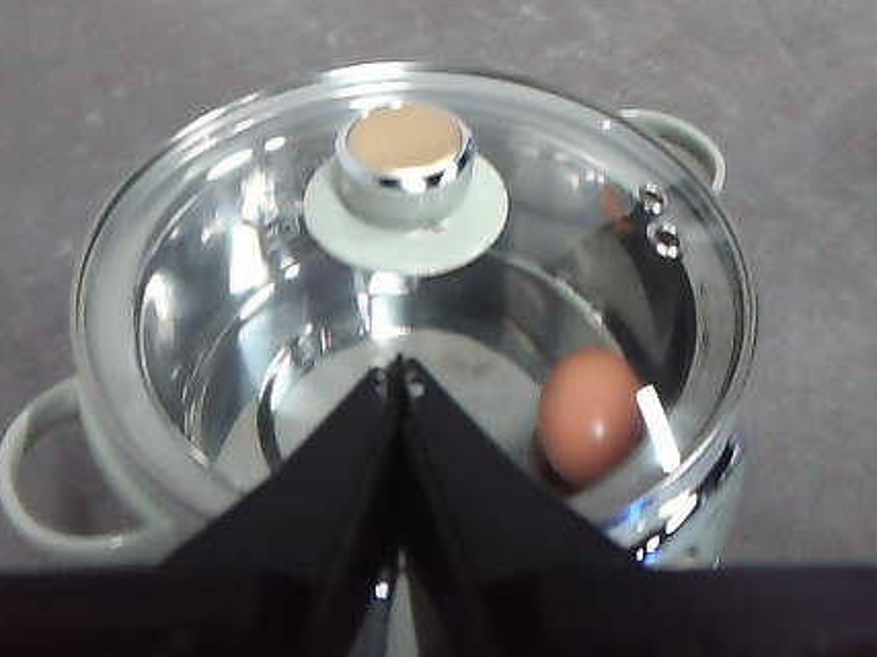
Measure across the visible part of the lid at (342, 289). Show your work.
True size ≈ 23.7 cm
Opposite edges: (77, 284), (753, 298)
Size in the image = √((753 - 77)² + (298 - 284)²) = 676 px
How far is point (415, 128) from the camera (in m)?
0.310
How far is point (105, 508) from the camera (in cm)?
42.0
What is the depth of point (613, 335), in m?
0.395
